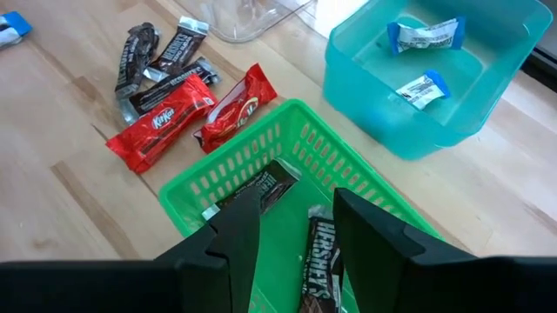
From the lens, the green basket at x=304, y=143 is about 0.216 meters away.
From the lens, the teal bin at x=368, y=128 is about 0.250 meters away.
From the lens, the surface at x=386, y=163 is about 0.247 meters away.
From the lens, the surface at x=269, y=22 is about 0.305 meters away.
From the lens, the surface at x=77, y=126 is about 0.238 meters away.
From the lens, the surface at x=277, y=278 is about 0.200 meters away.
